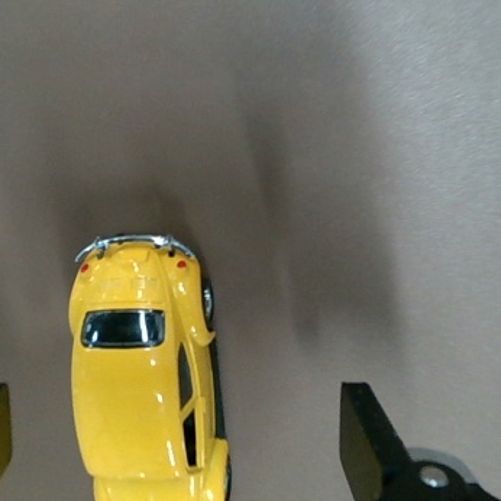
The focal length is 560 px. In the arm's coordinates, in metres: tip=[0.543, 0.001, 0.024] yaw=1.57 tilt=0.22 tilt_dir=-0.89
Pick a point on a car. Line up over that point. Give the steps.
Car: pixel (146, 400)
Going straight down, the gripper lands at: (180, 382)
Error right in the image ≈ -0.009 m
Error up in the image ≈ -0.004 m
Image right, in the arm's axes = (cos(yaw), sin(yaw)) = (cos(1.57), sin(1.57)) = (0.001, 1.000)
Image up, in the arm's axes = (-sin(yaw), cos(yaw)) = (-1.000, 0.001)
Move = error right * image right + error up * image up = -0.009 * (0.001, 1.000) + (-0.004) * (-1.000, 0.001) = (0.004, -0.009) m
Target = tip + move = (0.543, 0.001) + (0.004, -0.009) = (0.547, -0.008) m
Distance to move = sqrt(0.004^2 + (-0.009)^2) = 0.010 m
Lined up before moving (within 0.02 m)? 0.010 < 0.02, so yes
